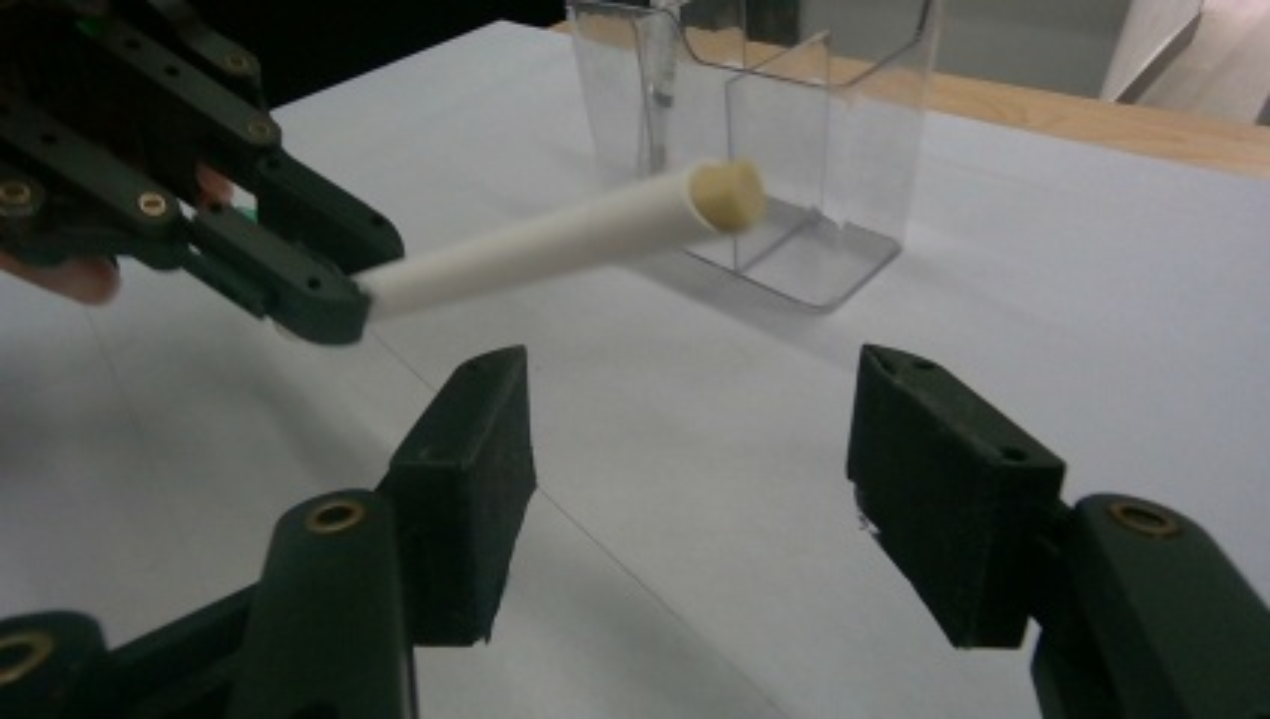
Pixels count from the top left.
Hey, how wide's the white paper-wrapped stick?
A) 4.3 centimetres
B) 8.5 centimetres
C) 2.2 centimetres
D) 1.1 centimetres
D
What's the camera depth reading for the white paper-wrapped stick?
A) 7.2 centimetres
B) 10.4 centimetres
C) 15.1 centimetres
B
